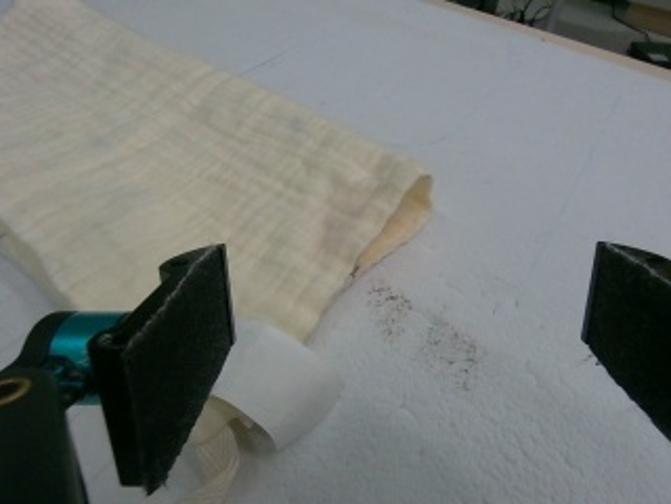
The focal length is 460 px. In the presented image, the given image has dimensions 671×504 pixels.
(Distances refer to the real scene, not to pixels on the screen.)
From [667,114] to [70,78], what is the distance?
375mm

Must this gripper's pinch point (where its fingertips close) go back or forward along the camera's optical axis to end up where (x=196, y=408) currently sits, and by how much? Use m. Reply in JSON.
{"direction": "back", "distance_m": 0.027}

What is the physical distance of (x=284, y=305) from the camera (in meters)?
0.174

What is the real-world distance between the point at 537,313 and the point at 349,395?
0.270 feet

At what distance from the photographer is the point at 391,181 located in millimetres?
202

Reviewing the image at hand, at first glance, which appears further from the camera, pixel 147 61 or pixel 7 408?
pixel 147 61

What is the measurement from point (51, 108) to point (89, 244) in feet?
0.380

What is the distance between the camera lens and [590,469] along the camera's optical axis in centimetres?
13.7

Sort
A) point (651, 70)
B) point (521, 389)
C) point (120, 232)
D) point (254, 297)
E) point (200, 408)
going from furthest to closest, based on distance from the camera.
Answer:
1. point (651, 70)
2. point (120, 232)
3. point (254, 297)
4. point (521, 389)
5. point (200, 408)

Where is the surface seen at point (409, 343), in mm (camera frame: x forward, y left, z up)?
(165, -27, -33)

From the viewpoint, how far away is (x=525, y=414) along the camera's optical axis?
0.486 ft

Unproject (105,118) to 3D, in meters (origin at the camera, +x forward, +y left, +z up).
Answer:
(0.254, 0.125, 0.073)

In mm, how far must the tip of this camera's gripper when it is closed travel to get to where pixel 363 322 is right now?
62

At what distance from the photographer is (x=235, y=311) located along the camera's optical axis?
0.172 meters

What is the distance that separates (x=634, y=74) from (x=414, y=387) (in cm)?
30.6

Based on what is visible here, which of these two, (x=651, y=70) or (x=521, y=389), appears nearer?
(x=521, y=389)

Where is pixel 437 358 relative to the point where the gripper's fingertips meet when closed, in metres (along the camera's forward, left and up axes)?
(0.050, -0.022, -0.030)

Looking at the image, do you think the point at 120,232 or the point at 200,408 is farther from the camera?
the point at 120,232

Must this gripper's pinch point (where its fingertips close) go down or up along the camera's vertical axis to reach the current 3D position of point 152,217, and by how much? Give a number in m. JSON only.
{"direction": "up", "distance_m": 0.024}

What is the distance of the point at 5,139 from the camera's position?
0.780 feet

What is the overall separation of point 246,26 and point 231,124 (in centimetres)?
13.4

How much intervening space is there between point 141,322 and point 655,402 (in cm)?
8.7

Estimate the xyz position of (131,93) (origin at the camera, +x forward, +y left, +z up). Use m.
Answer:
(0.272, 0.119, 0.093)

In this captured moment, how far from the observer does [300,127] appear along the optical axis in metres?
0.237

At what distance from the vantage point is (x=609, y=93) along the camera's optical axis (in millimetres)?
297

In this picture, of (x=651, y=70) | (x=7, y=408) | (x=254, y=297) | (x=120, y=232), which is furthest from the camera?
(x=651, y=70)

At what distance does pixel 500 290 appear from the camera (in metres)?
0.182
